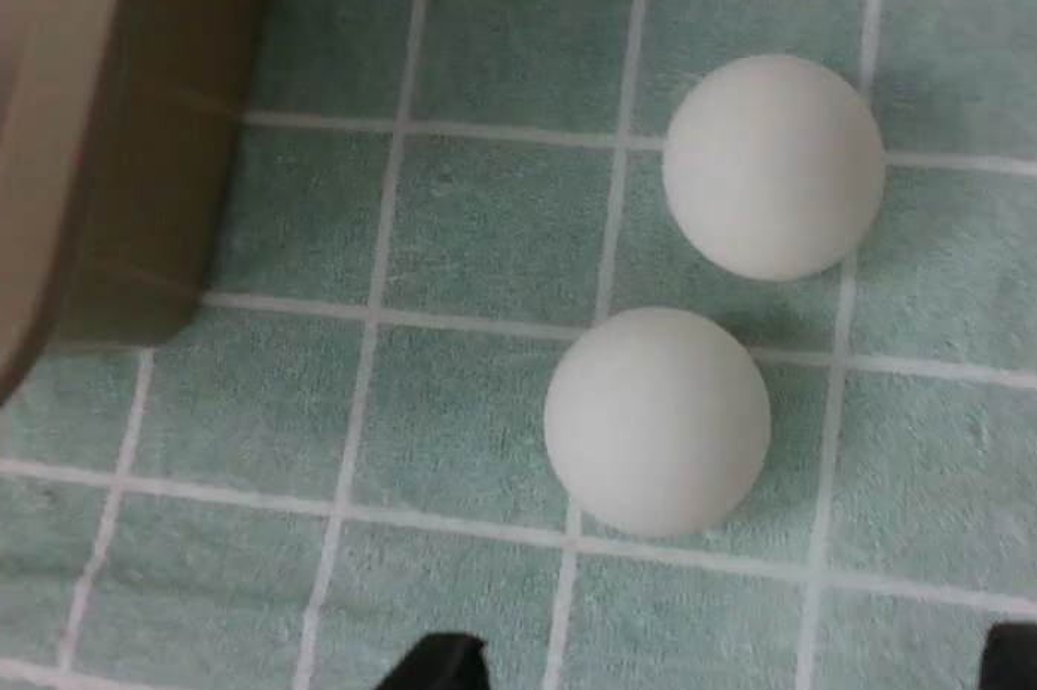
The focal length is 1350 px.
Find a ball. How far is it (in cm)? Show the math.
Location: (658, 420)
Opposite edges: (657, 308), (657, 536)
Apparent size = 536 - 308 = 228 px
Real size ≈ 4.0 cm
Depth = focal length × real size / apparent size = 1350 × 4.0 / 228 = 23.7 cm
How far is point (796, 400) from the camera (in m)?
0.260
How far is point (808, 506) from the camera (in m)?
0.256
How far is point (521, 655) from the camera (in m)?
0.261
